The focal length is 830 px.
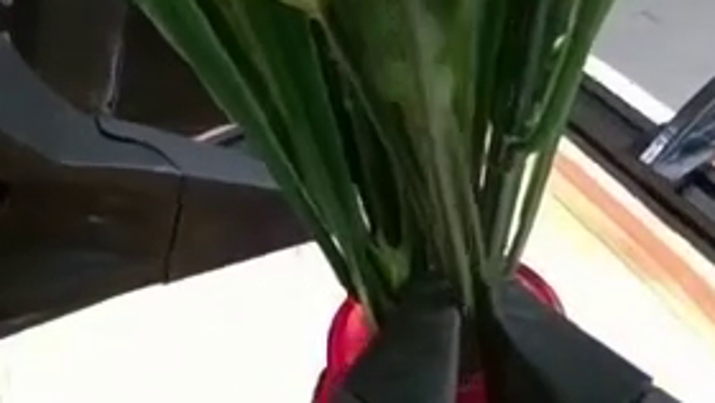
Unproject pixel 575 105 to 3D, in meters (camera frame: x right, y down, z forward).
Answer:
(0.092, -0.040, 0.340)

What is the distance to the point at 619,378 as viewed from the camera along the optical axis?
75 millimetres

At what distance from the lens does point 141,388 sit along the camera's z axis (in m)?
0.283

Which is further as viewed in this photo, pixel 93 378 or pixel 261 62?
pixel 93 378

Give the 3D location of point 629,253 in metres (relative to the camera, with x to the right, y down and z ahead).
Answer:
(0.094, 0.018, 0.282)

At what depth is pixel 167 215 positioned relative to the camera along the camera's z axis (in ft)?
0.510

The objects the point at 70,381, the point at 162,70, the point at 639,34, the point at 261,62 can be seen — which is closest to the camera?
the point at 261,62

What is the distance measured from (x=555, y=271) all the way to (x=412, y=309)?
0.200 metres

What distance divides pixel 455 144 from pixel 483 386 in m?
0.029

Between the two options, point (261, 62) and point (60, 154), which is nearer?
point (261, 62)

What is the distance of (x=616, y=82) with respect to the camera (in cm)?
32.8

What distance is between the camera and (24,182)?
0.141m

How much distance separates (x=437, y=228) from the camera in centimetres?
10.2

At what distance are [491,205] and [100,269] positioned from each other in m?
0.085

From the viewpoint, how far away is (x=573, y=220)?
29.8 cm

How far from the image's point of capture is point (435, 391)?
0.238ft

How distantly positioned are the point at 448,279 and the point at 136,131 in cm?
7.6

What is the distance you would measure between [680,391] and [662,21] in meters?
1.804

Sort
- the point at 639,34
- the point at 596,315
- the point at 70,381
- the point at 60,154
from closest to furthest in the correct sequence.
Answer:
the point at 60,154
the point at 596,315
the point at 70,381
the point at 639,34

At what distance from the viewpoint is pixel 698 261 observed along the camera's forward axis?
0.272 metres

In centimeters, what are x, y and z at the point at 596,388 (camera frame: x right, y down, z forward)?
(2.1, 1.7, 7.3)

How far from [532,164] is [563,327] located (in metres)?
0.025

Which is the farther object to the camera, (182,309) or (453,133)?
(182,309)
